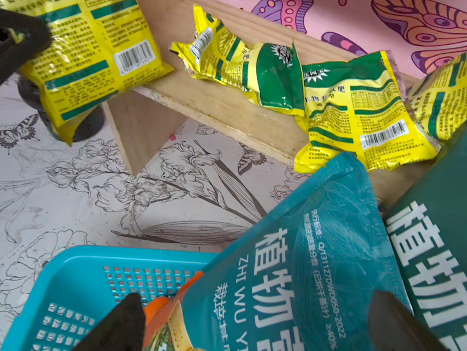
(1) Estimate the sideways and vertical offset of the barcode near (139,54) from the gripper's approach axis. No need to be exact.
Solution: Left: 11 centimeters / up: 4 centimeters.
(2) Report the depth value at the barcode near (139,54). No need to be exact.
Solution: About 25 centimeters.
